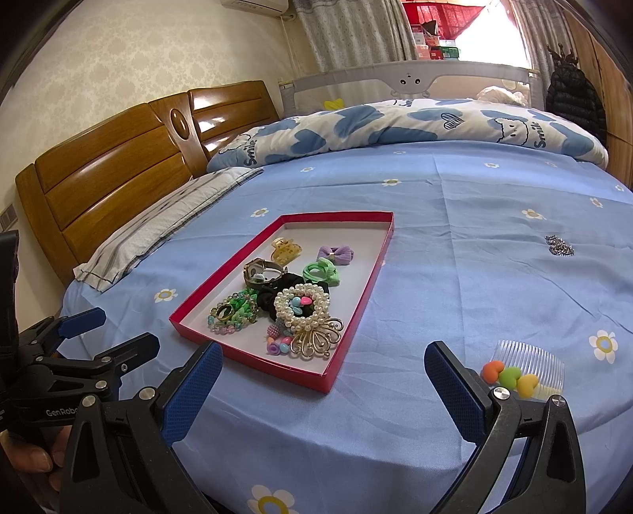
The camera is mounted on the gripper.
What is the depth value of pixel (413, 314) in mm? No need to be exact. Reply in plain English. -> I'd say 229 millimeters.
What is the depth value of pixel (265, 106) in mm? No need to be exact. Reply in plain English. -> I'd say 1487 millimeters.
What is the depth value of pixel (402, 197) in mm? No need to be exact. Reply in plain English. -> I'd say 459 millimeters.
